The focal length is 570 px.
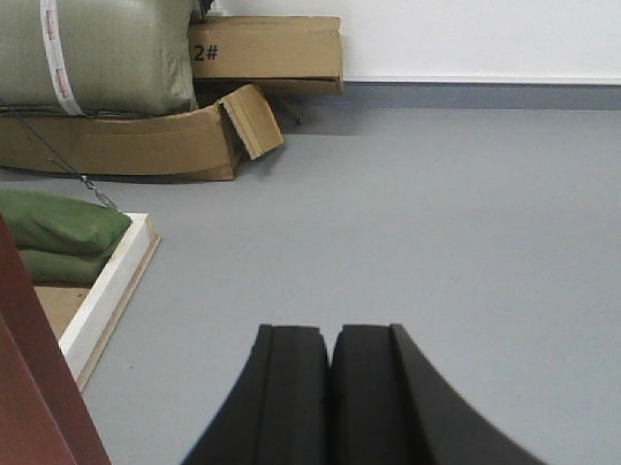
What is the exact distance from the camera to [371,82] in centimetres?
219.8

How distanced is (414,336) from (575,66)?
1.436 meters

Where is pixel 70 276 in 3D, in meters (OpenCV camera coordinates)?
(-0.590, 0.109, 1.437)

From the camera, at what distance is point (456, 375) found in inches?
47.27

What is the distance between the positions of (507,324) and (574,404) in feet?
0.766

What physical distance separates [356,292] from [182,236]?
0.548m

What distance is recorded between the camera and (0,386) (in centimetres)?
49.4

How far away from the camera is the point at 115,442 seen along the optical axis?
113.7cm

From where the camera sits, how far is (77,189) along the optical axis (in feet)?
6.088

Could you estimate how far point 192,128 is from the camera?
5.639 feet

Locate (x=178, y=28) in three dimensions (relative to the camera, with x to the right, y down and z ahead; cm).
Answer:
(-39.6, -61.3, 170.8)

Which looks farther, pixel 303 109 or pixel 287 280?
pixel 303 109

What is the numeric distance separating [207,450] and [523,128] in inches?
86.04

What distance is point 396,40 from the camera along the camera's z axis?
2.099 m

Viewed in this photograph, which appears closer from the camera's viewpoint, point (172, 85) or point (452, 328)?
point (452, 328)

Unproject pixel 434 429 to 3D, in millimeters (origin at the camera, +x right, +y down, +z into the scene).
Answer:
(19, 31, 89)

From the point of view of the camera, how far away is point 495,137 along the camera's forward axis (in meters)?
2.032

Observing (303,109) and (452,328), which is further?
(303,109)

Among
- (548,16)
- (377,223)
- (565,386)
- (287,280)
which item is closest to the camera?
(565,386)

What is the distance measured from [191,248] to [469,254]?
0.765 meters

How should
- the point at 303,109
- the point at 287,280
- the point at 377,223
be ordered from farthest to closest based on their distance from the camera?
the point at 303,109, the point at 377,223, the point at 287,280

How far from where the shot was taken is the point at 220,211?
1740 millimetres

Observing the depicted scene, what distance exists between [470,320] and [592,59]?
128.6 cm
